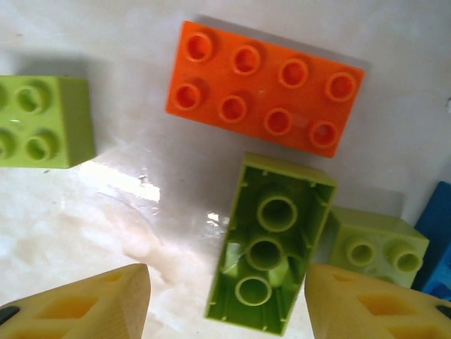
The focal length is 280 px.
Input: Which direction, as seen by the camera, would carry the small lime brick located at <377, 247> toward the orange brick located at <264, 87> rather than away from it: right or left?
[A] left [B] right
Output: [A]
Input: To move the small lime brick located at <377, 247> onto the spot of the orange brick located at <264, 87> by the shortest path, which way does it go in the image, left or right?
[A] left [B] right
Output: [A]
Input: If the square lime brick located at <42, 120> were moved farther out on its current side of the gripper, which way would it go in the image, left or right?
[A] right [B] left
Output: [B]
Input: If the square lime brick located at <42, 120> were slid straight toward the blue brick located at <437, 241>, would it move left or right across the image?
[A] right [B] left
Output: [A]
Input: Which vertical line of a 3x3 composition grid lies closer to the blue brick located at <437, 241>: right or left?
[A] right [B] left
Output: [A]
